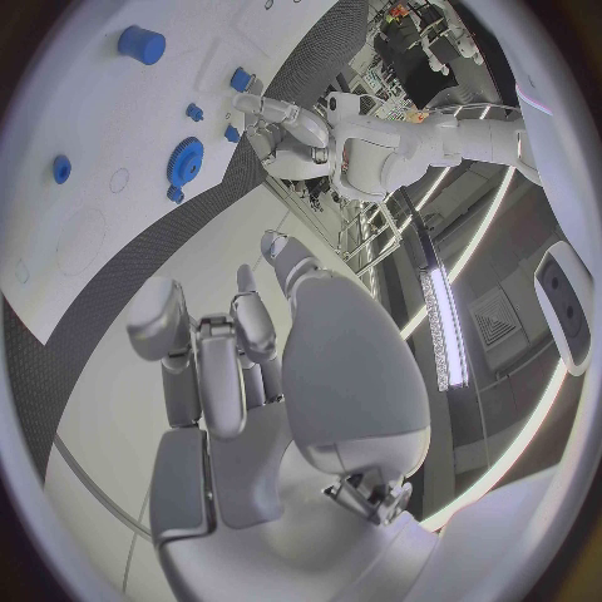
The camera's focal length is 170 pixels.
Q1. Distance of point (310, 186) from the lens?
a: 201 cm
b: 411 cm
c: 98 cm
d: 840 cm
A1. a

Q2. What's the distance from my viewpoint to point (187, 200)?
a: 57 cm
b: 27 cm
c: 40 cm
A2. b

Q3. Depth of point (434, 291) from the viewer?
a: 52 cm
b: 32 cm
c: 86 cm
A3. a

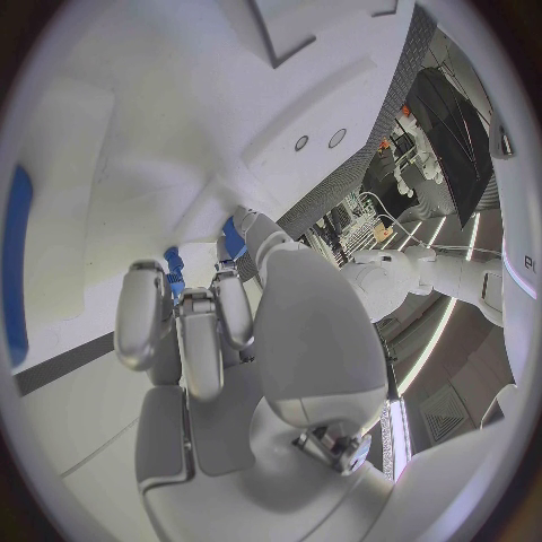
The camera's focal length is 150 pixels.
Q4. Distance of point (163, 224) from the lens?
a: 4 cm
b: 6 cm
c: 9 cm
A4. c

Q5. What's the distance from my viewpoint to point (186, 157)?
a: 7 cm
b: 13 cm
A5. a

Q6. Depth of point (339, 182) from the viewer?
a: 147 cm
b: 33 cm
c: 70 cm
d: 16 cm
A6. b

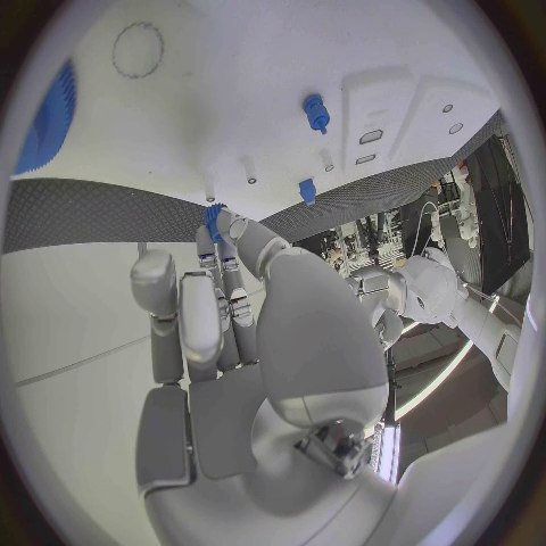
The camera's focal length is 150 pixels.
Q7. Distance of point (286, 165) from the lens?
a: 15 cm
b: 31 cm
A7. a

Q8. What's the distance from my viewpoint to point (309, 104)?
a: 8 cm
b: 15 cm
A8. a

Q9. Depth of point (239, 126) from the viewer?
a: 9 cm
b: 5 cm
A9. a

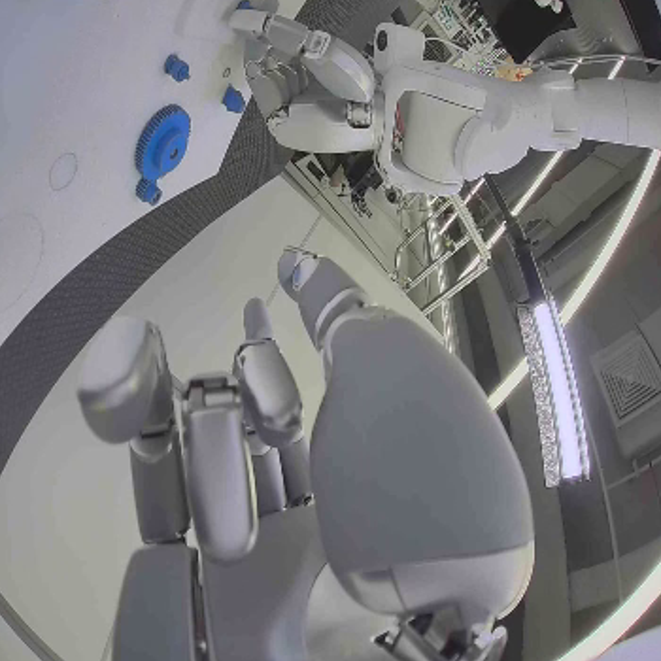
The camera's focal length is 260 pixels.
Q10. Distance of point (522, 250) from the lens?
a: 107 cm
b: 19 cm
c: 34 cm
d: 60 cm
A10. d

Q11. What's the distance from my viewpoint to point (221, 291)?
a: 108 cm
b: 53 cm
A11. a

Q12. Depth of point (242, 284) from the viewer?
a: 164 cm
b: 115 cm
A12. b

